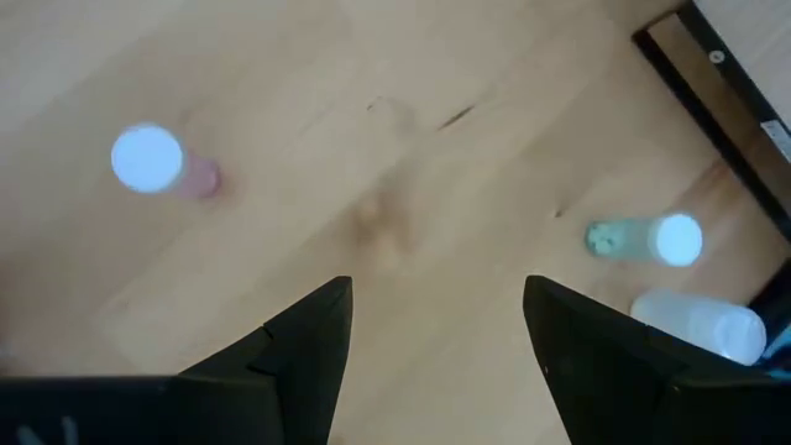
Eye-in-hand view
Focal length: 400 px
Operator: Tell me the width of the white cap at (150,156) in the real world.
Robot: Roughly 0.028 meters.
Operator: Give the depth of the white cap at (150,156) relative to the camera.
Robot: Roughly 0.159 meters.
